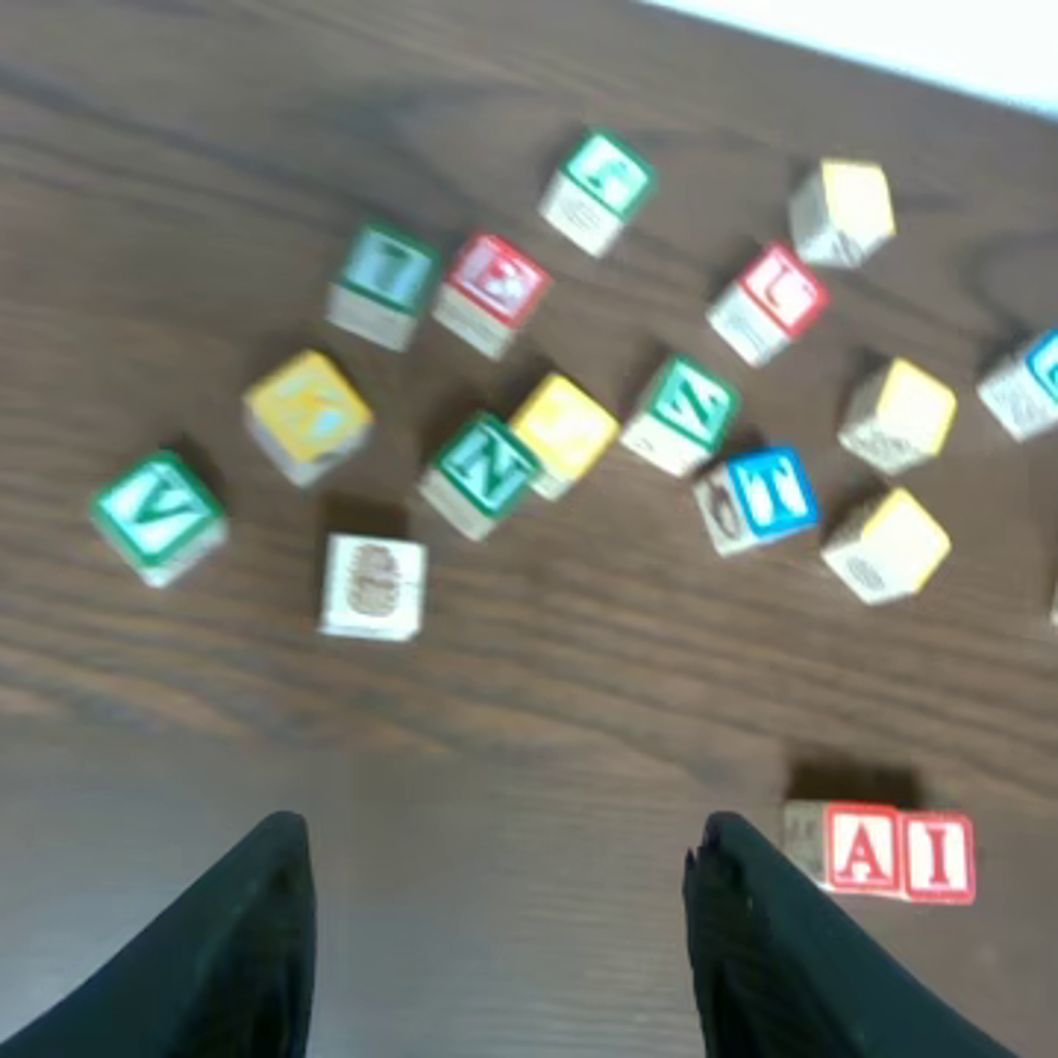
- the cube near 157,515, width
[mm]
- It measures about 33 mm.
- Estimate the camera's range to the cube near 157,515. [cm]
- The cube near 157,515 sits about 30.5 cm away.
